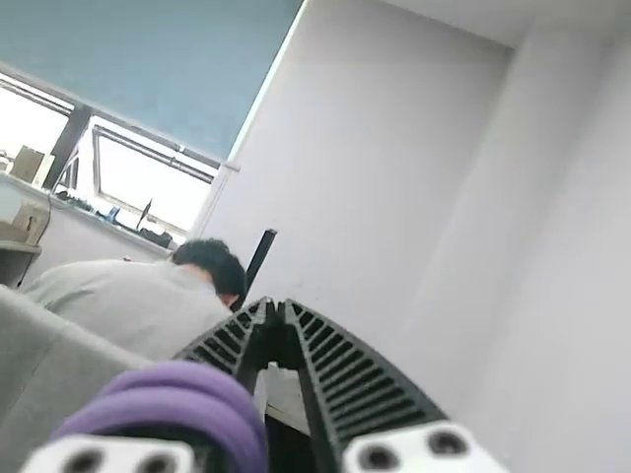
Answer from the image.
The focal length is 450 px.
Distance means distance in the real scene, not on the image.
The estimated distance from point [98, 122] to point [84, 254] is 72 cm.
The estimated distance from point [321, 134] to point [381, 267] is 71 cm.
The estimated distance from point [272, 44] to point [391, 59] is 61 cm.
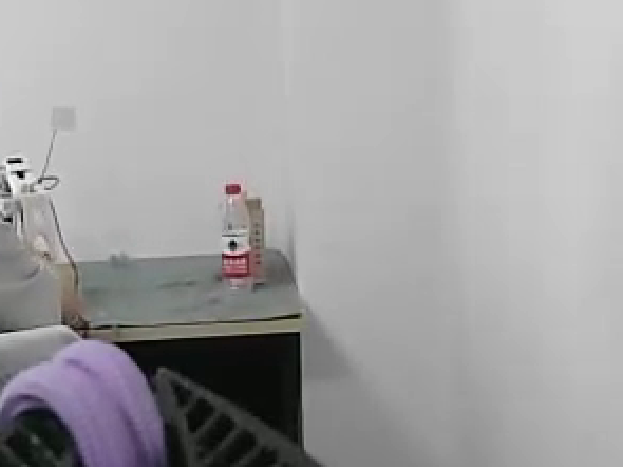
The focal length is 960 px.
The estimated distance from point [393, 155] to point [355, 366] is 42 cm.
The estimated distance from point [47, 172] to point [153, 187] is 25 cm.
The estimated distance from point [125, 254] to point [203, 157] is 29 cm.
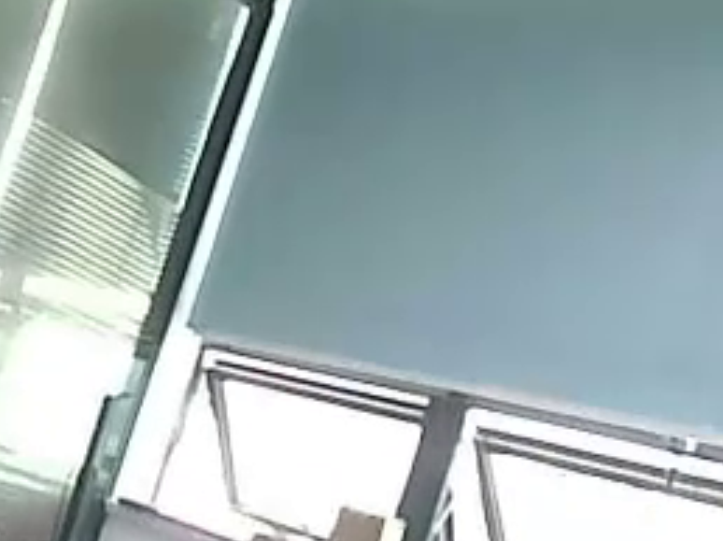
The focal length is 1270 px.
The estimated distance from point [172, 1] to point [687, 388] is 189 cm.
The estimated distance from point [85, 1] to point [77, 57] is 15 cm.
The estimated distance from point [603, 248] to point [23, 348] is 154 cm.
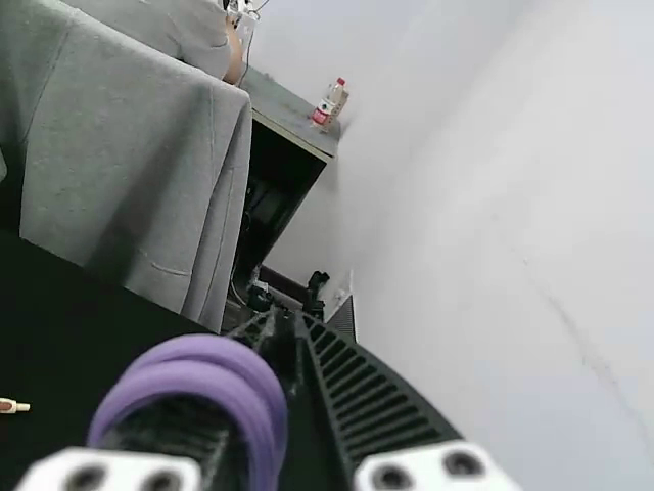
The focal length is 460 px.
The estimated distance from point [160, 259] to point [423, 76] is 130 cm.
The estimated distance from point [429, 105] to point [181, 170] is 119 cm.
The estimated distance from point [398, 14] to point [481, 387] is 142 cm.
